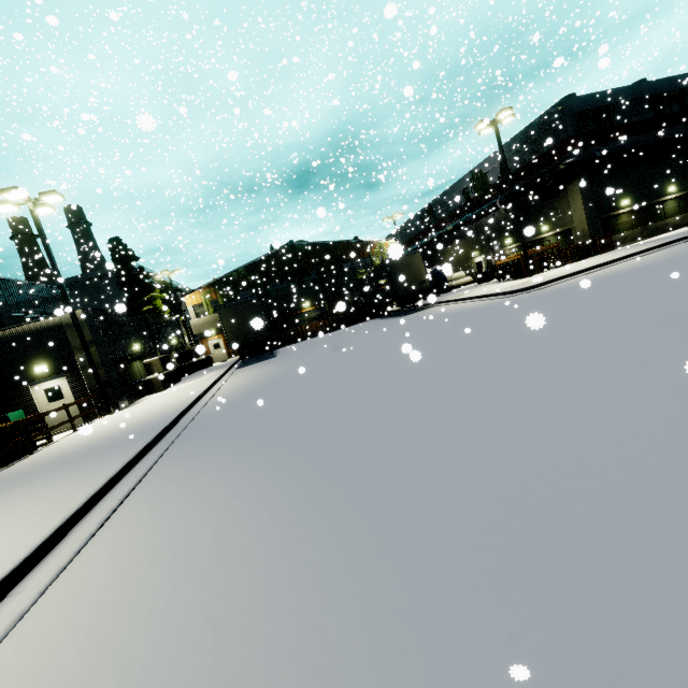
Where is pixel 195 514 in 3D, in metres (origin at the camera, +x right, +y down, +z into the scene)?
(-1.86, 2.13, 4.31)

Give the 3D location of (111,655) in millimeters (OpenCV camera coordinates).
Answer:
(-1711, 2288, 2529)

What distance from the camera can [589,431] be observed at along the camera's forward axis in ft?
11.6

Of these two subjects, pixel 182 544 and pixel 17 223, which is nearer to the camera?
pixel 182 544

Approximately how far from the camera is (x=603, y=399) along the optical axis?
412 cm

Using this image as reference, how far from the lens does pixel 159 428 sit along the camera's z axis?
8.97 m

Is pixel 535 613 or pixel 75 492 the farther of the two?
pixel 75 492

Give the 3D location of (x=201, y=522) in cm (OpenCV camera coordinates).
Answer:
(-167, 210, 404)

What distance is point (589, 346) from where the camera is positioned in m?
6.22

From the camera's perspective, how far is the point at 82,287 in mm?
47406

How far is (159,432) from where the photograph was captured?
868cm

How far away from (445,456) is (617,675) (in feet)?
7.73

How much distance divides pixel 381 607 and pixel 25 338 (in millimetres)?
19614

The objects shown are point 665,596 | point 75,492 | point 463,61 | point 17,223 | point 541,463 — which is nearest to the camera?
point 665,596

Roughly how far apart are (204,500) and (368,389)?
4124 mm

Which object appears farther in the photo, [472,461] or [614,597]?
[472,461]

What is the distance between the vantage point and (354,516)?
10.9 feet

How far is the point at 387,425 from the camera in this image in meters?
5.34

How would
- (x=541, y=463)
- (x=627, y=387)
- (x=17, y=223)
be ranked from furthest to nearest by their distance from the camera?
(x=17, y=223)
(x=627, y=387)
(x=541, y=463)

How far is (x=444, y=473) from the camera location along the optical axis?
3578mm

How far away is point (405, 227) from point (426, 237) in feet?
18.3

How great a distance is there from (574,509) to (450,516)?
0.92m

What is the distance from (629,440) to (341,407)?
468cm
